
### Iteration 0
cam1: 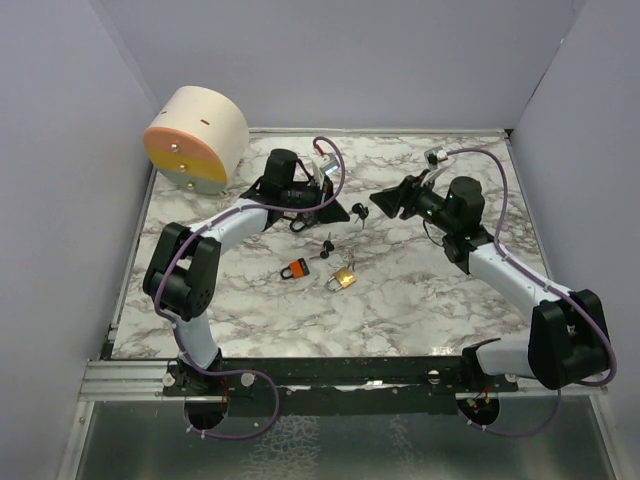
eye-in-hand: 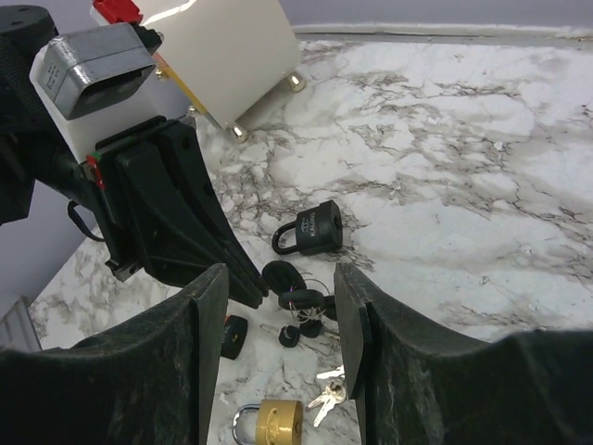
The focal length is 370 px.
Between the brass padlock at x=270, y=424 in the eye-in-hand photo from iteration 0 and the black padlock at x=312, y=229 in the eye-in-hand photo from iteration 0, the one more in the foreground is the brass padlock.

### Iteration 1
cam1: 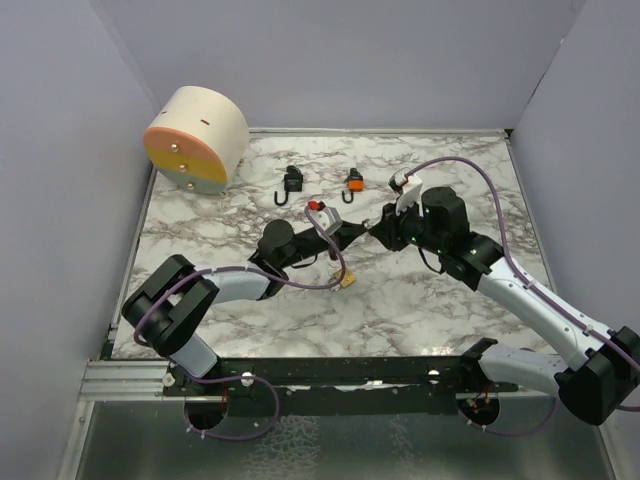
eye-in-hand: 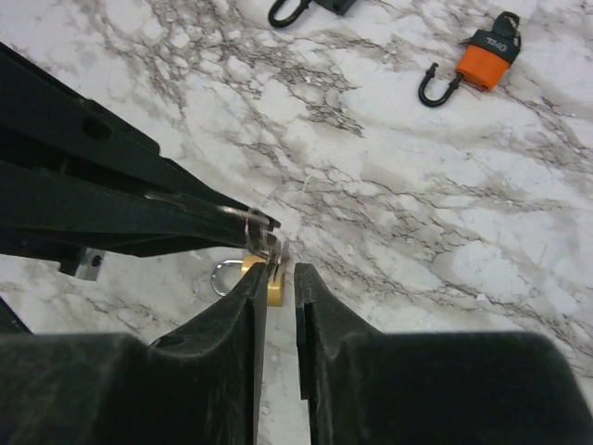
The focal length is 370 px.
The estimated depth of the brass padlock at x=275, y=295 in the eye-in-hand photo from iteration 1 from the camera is 33 cm.

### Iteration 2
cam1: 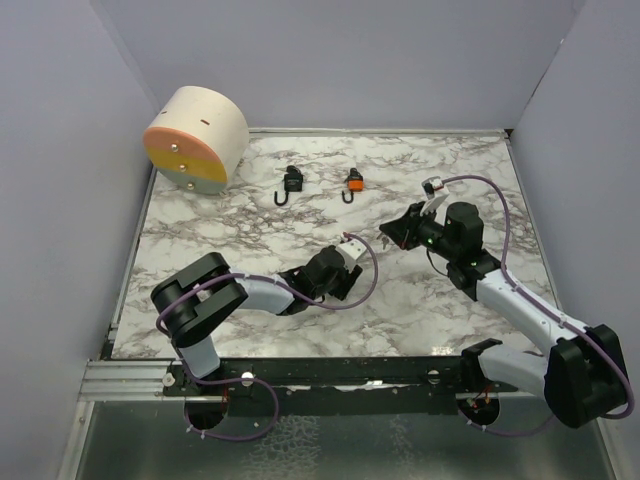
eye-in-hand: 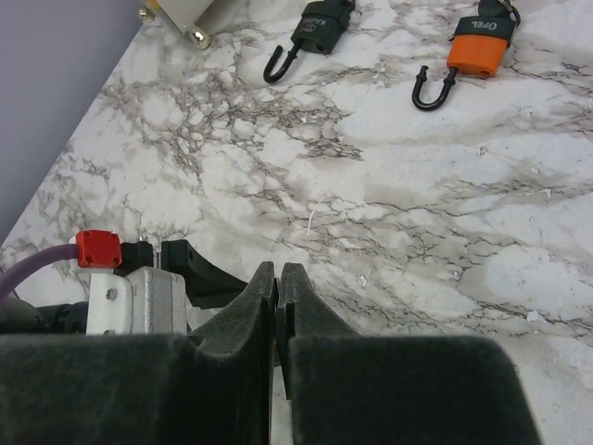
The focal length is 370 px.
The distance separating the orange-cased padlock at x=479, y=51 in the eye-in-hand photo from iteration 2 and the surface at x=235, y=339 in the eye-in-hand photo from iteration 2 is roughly 33 cm.
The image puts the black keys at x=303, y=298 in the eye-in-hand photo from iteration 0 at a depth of 21 cm.
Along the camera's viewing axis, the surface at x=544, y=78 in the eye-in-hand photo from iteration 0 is 39 cm out.
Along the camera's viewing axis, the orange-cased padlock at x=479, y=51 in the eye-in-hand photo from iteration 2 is 30 cm out.
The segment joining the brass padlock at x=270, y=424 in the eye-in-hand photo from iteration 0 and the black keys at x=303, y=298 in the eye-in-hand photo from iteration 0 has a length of 18 cm.
